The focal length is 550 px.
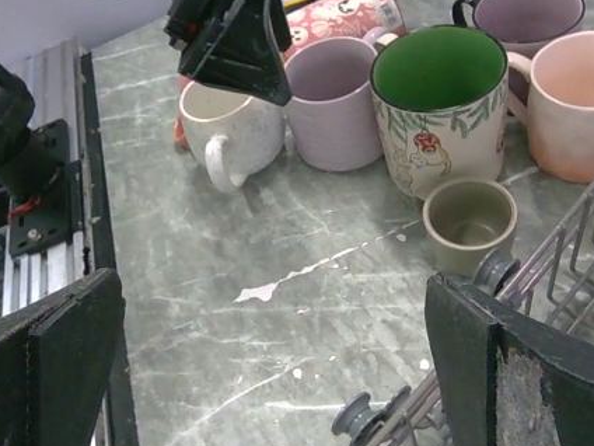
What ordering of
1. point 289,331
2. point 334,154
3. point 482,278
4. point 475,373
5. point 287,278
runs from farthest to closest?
point 334,154, point 287,278, point 289,331, point 482,278, point 475,373

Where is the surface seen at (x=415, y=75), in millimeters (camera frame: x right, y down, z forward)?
(101, -126, 467)

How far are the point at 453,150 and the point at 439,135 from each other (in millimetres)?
21

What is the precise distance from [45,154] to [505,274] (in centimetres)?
50.1

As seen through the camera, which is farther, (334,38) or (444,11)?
(444,11)

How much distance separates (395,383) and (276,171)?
0.799 feet

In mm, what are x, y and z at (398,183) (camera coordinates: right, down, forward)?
(89, -35, 484)

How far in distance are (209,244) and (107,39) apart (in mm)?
482

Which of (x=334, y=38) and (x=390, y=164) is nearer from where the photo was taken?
(x=390, y=164)

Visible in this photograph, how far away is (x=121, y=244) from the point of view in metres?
0.55

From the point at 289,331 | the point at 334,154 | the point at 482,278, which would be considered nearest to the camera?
the point at 482,278

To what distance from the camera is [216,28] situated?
1.138 feet

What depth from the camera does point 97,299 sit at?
13.2 centimetres

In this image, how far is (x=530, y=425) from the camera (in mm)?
88

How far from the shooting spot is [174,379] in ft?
1.46

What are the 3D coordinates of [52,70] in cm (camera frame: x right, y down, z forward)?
(-35.1, -21.8, 78.0)

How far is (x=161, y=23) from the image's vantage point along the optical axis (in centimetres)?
78.0

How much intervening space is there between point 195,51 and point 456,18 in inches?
11.52

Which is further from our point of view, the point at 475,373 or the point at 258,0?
the point at 258,0

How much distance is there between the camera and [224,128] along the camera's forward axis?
488 millimetres

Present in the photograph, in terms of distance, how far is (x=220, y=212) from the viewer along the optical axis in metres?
0.54

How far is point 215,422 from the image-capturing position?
0.42 metres

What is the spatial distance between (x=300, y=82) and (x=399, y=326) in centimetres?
24.8
